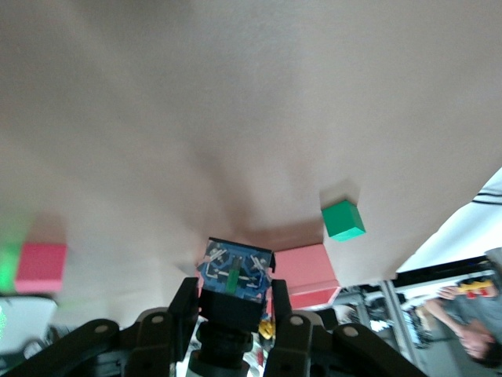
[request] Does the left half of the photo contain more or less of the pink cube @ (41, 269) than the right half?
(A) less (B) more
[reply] (B) more
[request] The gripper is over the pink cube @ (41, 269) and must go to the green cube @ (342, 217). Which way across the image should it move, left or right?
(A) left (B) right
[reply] (B) right
